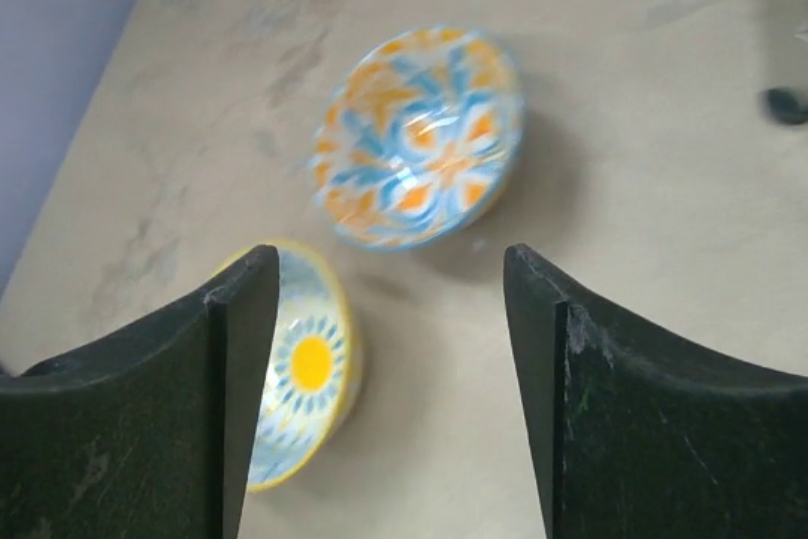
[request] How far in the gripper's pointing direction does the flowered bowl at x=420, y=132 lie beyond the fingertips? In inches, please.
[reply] around 6.4 in
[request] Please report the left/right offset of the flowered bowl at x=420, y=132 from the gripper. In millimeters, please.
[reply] right by 16 mm
